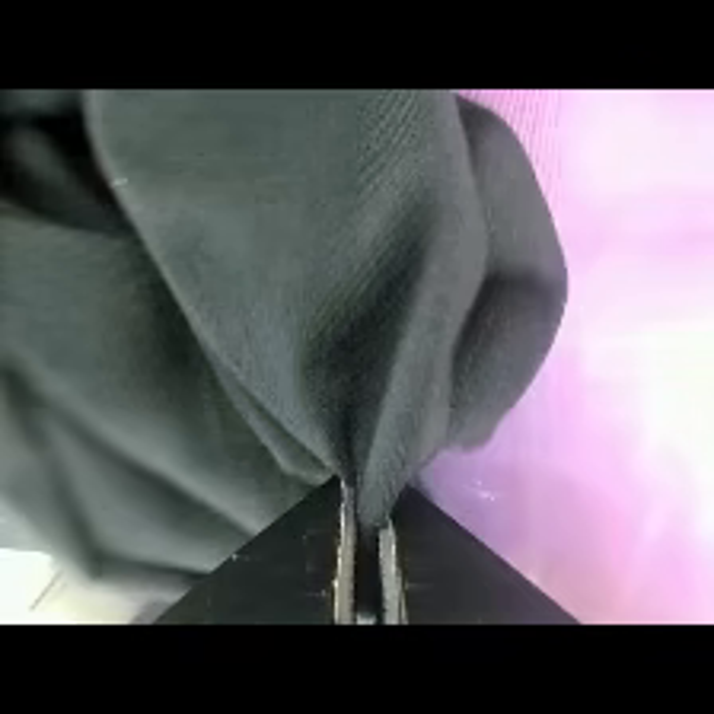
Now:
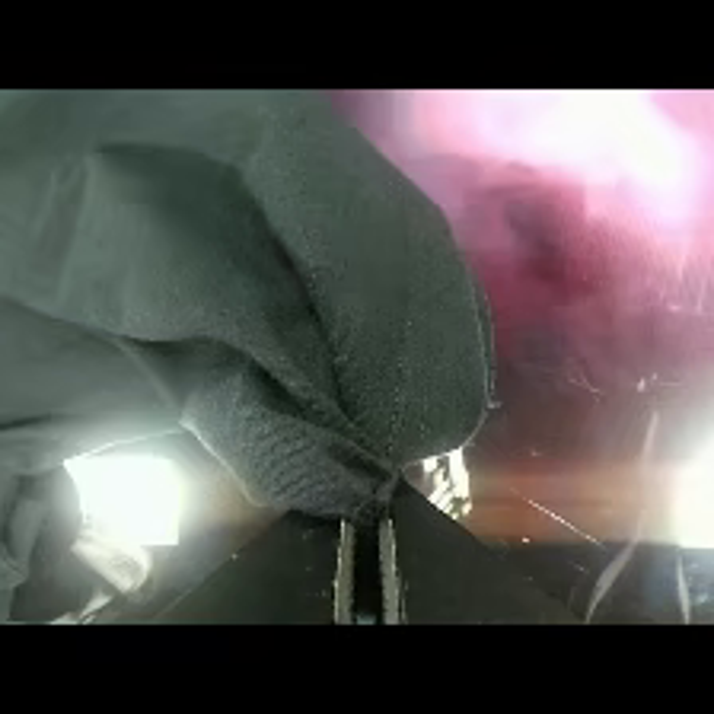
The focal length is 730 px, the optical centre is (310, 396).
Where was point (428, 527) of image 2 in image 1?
on the gripper
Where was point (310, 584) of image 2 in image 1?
on the gripper
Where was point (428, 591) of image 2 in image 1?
on the gripper
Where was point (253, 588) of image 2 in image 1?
on the gripper
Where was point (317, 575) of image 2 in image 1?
on the gripper
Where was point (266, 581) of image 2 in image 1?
on the gripper
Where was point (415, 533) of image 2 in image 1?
on the gripper
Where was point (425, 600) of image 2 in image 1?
on the gripper
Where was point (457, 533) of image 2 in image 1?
on the gripper
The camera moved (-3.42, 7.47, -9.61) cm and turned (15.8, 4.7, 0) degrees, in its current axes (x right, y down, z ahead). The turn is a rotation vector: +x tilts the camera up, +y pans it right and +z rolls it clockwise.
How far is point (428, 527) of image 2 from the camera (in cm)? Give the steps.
Same point in image 1: it moves with the camera, so can't triangulate
Estimated depth ≈ 13.8 cm
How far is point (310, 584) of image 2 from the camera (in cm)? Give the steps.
Same point in image 1: it moves with the camera, so can't triangulate
Estimated depth ≈ 11.3 cm
